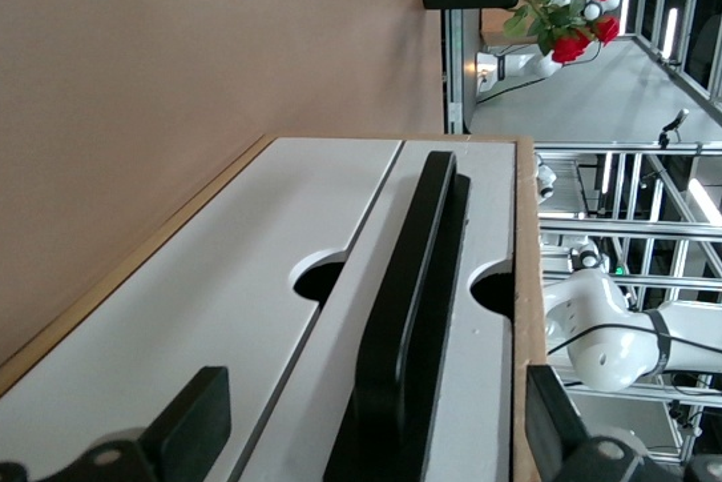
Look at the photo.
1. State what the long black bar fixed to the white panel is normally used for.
It is a handle, normally used for pulling something open or closed.
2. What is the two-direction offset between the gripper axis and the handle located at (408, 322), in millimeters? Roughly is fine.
10 to the right, 16 up
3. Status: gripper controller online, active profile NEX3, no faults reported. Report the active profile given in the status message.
The active profile is NEX3.
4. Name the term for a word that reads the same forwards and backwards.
A palindrome
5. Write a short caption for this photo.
Gripper near a white drawer unit in a robotics lab
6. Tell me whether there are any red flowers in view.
Yes, there are red flowers near the top right.
